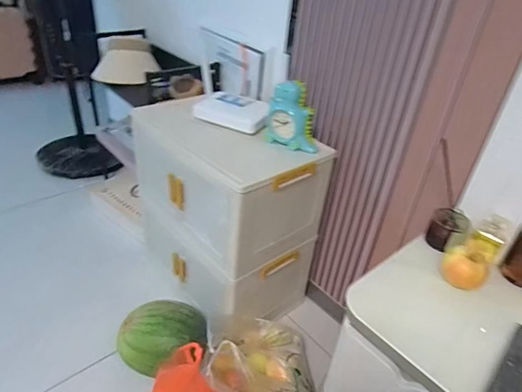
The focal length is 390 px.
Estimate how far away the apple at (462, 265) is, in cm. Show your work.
Edge pixels: (440, 267), (490, 267)
Physical size ≈ 8.6 cm
Size in the image = 490 − 440 = 50 px
Depth = focal length × physical size / size in the image = 390 × 8.6 / 50 = 67.1 cm
